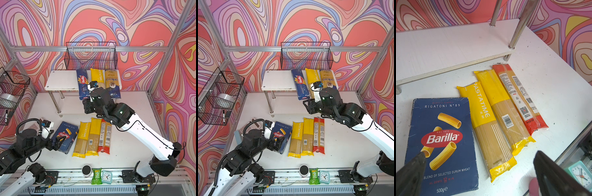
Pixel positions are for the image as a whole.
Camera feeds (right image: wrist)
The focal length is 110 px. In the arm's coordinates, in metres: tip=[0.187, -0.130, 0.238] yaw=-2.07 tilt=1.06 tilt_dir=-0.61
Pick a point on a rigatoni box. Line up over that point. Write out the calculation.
Rigatoni box: at (443, 135)
Going straight down, the gripper lands at: (462, 167)
Gap right in the image ≈ -0.048 m
Gap up in the image ≈ 0.058 m
Image right, in the arm's axes = (cos(yaw), sin(yaw)) = (cos(-2.07), sin(-2.07)) = (-0.479, -0.878)
Image up, in the arm's axes = (-sin(yaw), cos(yaw)) = (0.878, -0.479)
Move = gap right * image right + gap up * image up = -0.048 * (-0.479, -0.878) + 0.058 * (0.878, -0.479) = (0.074, 0.014) m
Target = tip + move = (0.187, -0.130) + (0.074, 0.014) = (0.261, -0.116) m
Length of the move = sqrt(0.074^2 + 0.014^2) = 0.075 m
Already lined up (within 0.02 m)? 0.075 >= 0.02, so no
